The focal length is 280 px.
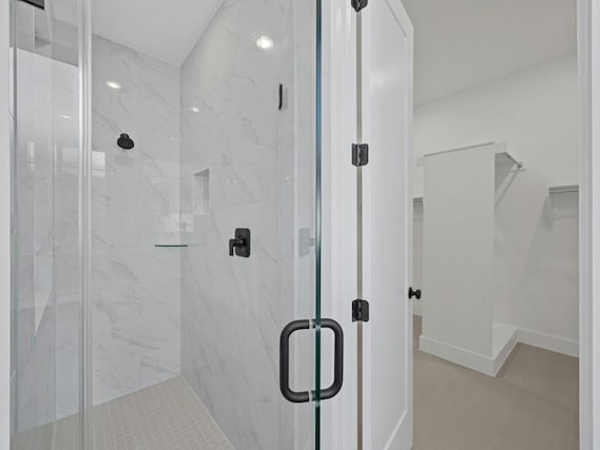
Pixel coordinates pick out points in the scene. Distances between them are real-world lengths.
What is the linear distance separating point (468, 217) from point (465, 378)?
1.30m

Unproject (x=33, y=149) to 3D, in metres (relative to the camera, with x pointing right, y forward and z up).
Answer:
(-0.58, 0.58, 0.16)

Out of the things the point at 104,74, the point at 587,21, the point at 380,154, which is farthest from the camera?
the point at 104,74

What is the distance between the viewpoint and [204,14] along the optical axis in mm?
1770

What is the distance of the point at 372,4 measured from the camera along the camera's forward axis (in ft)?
3.62

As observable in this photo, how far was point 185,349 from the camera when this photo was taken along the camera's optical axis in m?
2.15

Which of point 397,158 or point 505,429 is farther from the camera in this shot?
point 505,429

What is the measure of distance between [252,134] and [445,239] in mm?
2035

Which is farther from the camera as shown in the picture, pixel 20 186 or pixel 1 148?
pixel 20 186

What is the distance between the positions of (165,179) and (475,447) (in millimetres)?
2653

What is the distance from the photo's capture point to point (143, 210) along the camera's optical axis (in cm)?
206

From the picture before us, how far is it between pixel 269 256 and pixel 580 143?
111 cm

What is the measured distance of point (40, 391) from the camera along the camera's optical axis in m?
0.67

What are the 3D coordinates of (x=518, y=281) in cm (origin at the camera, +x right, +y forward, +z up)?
(222, 286, -58)

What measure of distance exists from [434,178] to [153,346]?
280 centimetres

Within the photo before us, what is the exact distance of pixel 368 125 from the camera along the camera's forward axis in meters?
1.06

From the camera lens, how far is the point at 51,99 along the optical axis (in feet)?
2.25

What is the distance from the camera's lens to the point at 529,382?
2.16 meters

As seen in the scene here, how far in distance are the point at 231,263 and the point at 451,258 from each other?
6.53ft

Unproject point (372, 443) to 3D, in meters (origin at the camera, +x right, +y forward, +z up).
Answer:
(0.28, 1.08, -0.85)

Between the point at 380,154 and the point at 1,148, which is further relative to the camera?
the point at 380,154

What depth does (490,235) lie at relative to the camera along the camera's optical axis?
227 centimetres

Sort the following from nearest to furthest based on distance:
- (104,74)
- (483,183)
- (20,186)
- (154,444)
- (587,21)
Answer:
1. (20,186)
2. (587,21)
3. (154,444)
4. (104,74)
5. (483,183)
